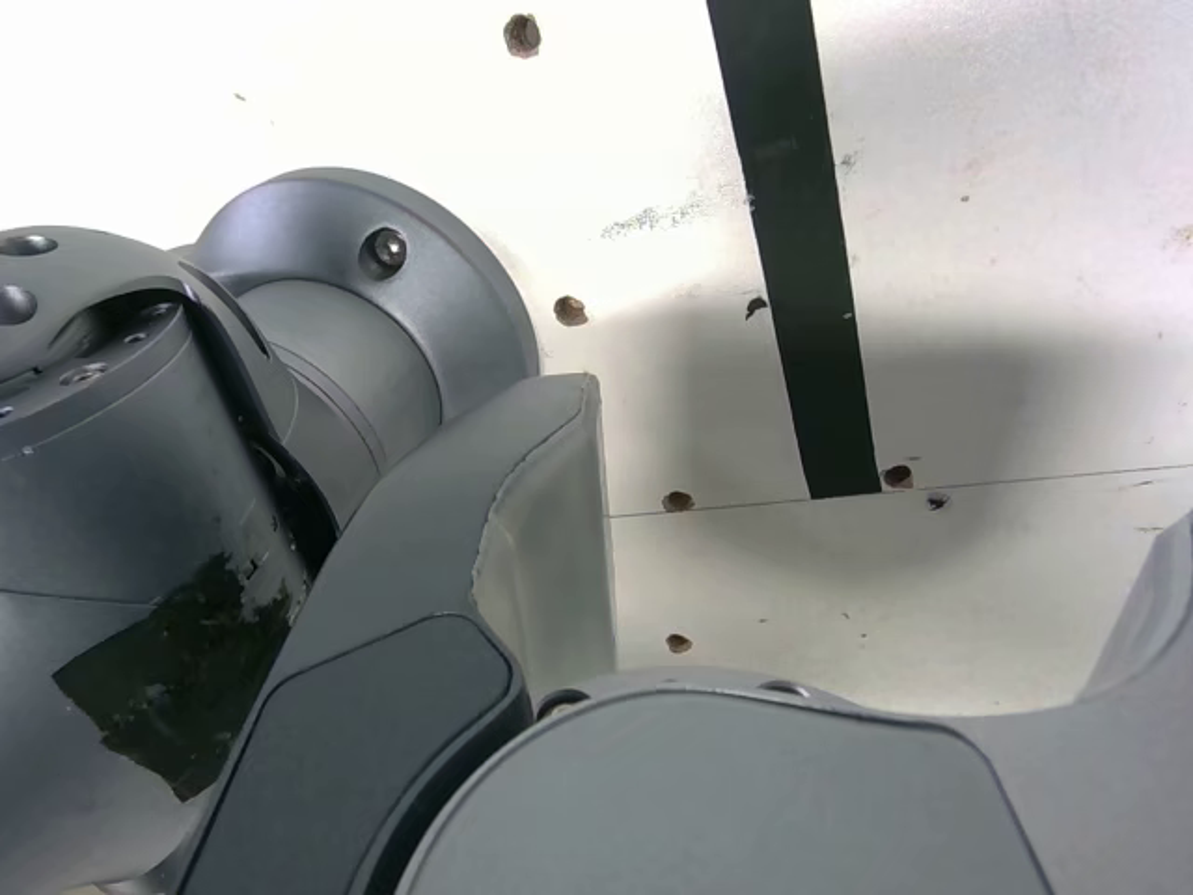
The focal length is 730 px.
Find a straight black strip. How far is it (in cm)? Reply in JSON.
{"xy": [796, 260], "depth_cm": 17.7}
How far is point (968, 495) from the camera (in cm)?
20.4
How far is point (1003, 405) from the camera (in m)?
0.186
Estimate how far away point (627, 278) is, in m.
0.190
